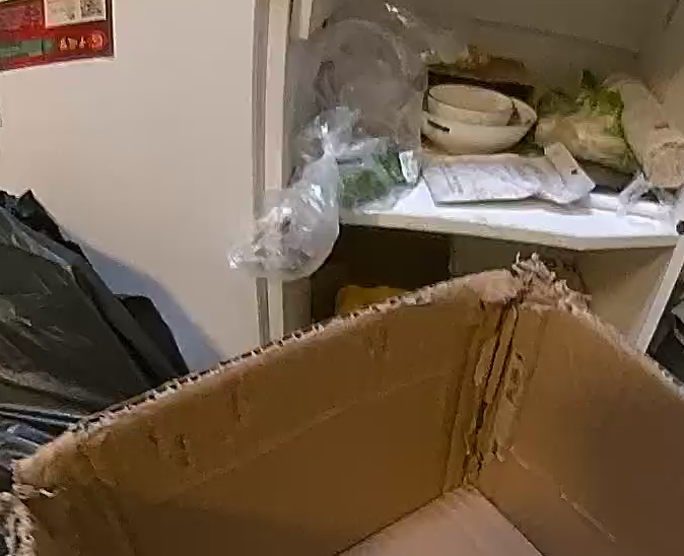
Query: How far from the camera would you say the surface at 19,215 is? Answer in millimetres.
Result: That's 624 mm.
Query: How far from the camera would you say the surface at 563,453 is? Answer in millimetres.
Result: That's 265 mm.
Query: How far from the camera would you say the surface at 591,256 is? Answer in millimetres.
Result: That's 1002 mm.
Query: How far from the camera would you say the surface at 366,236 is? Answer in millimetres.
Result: That's 1038 mm.
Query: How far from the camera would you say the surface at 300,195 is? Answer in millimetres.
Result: That's 599 mm.
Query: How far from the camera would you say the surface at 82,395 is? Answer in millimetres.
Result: That's 622 mm.
